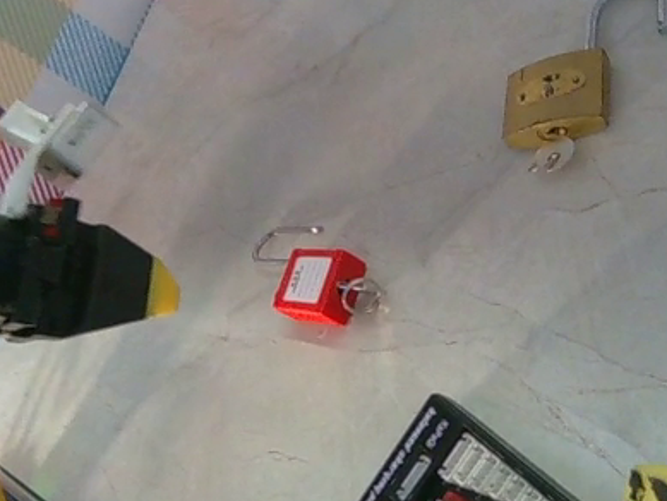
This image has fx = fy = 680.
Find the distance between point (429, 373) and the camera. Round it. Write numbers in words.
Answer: thirty-two centimetres
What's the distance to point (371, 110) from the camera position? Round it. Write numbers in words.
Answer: forty-four centimetres
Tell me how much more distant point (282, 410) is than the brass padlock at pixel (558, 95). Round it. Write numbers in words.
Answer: six centimetres
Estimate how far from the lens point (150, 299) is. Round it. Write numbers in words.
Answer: thirty-six centimetres
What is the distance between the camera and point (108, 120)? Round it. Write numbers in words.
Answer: thirty-six centimetres
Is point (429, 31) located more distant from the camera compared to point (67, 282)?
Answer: yes
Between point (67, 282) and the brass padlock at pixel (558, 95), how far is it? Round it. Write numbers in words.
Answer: twenty-six centimetres
